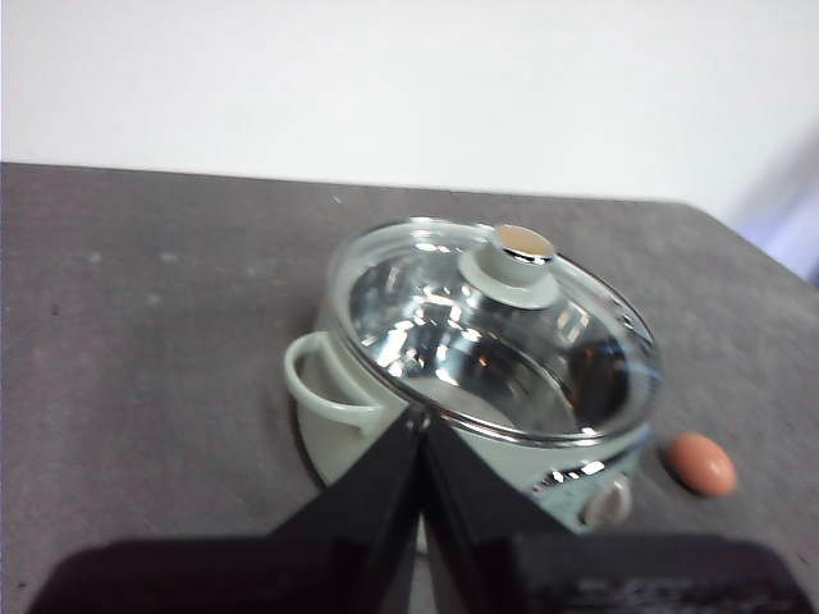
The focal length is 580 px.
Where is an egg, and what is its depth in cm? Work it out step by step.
Position in the image: (700, 463)
Edges: (684, 483), (721, 447)
Size in the image = √((721 - 684)² + (483 - 447)²) = 52 px
Real size ≈ 4.4 cm
Depth = focal length · real size / size in the image = 580 · 4.4 / 52 = 49.1 cm
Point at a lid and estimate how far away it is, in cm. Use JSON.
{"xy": [465, 329], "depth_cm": 51.0}
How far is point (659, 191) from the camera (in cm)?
110.1
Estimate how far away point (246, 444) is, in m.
0.433
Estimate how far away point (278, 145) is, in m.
0.777
